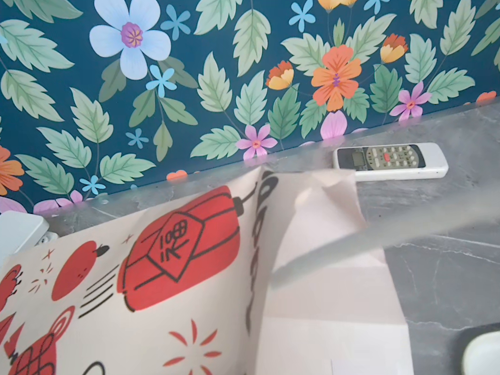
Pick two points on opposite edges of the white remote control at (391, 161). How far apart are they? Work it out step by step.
Actual size ≈ 13.5 cm
Edge pixels: (333, 165), (446, 159)
Size in the image = sqrt((446 - 333)^2 + (165 - 159)^2) = 113 px
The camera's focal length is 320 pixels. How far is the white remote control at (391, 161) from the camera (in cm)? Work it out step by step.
Depth = focal length * actual size / size in the image = 320 * 13.5 / 113 = 38.2 cm
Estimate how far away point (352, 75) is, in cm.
44.2
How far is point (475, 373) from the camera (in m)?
0.25
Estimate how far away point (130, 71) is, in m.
0.38
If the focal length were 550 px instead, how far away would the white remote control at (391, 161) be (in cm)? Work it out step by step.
Depth = focal length * actual size / size in the image = 550 * 13.5 / 113 = 65.7 cm
